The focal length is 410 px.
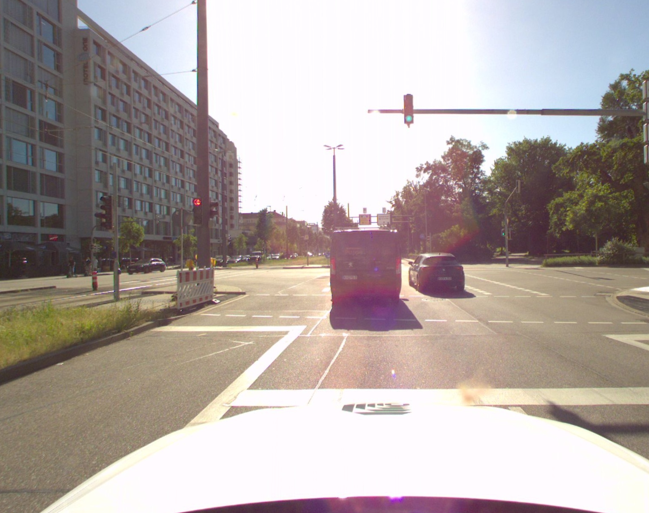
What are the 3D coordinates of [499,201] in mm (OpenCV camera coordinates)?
(27792, -8469, 61778)

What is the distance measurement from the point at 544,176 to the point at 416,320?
57.3 metres

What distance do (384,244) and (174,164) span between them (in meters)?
75.6

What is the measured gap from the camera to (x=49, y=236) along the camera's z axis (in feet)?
173

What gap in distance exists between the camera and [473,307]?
1090 centimetres

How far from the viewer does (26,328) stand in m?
7.56

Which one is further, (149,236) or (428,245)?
(149,236)

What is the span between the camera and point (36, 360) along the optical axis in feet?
20.3

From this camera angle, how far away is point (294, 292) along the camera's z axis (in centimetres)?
1588

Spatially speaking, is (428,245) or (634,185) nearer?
(634,185)

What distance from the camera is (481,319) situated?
898cm

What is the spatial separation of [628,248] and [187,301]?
30184 mm

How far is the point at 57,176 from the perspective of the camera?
2127 inches

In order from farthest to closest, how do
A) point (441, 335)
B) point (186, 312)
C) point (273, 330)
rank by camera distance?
point (186, 312)
point (273, 330)
point (441, 335)

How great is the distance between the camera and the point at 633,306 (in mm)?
9993

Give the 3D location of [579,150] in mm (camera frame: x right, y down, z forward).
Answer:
(23694, -9656, 35444)

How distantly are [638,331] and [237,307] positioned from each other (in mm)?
9527

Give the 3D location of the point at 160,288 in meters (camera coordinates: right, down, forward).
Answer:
(-7.36, 1.42, 20.07)

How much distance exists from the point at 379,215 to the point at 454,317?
54.6 meters

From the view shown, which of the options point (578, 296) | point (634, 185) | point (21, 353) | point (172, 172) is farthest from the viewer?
point (172, 172)

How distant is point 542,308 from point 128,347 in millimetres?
9287

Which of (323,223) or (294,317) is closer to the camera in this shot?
(294,317)

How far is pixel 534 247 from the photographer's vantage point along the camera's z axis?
64316 millimetres
